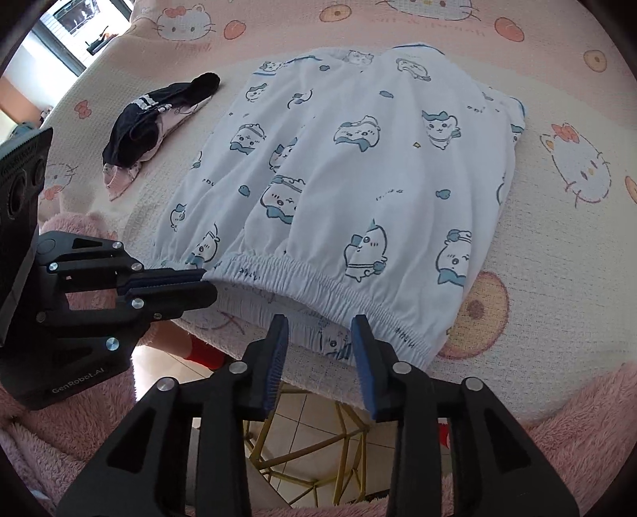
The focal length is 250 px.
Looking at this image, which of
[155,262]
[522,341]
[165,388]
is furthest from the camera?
[155,262]

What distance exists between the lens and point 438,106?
194 millimetres

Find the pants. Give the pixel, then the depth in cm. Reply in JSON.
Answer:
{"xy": [358, 179], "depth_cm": 18.2}

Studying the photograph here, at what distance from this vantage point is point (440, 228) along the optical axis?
0.526ft

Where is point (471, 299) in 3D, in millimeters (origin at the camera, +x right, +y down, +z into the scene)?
(107, 24, 145)

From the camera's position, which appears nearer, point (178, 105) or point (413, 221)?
point (413, 221)

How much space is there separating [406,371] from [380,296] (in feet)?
0.248

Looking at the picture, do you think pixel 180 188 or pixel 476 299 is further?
pixel 180 188

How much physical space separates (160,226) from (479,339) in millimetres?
327

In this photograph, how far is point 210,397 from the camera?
0.065 meters

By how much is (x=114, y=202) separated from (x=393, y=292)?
44.2cm

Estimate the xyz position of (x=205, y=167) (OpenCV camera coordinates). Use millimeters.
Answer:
(-130, -113, 246)

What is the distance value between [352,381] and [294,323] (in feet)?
0.183

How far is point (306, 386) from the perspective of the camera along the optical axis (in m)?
0.157

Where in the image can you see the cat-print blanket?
[577, 167]

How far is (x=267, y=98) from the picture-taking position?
26.0 centimetres

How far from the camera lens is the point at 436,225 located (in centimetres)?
16.1

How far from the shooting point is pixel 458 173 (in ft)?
0.549

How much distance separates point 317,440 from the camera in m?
0.693
